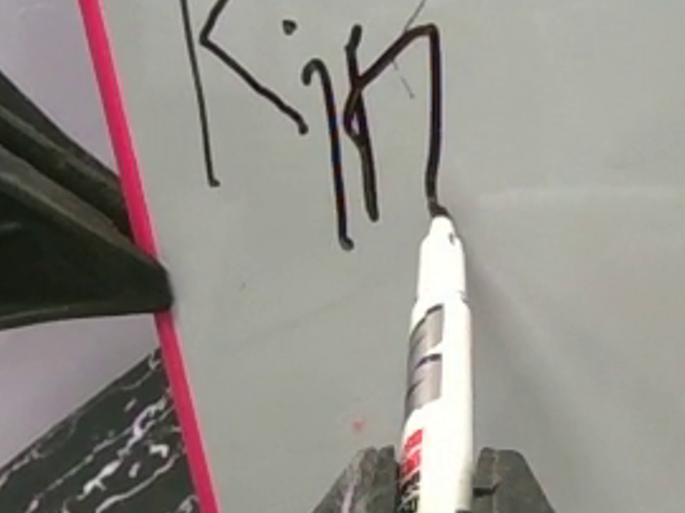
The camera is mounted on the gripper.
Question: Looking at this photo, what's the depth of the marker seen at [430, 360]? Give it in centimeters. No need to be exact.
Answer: roughly 16 centimeters

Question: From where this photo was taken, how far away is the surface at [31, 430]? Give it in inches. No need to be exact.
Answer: roughly 31 inches

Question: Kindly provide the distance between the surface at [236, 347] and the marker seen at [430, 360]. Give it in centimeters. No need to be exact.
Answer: roughly 10 centimeters

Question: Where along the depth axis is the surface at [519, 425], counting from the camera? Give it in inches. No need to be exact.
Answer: roughly 8 inches

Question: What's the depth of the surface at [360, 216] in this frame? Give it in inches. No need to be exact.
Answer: roughly 9 inches

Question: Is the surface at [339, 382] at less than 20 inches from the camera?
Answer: yes

